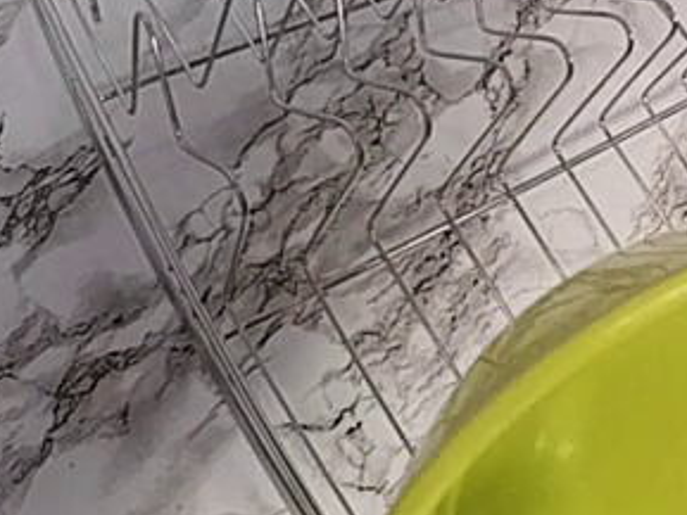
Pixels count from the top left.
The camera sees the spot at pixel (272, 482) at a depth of 282 mm.
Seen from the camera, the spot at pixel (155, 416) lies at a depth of 286 mm.
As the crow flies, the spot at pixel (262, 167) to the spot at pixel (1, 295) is 119 mm.
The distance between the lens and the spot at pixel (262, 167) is 332 mm.
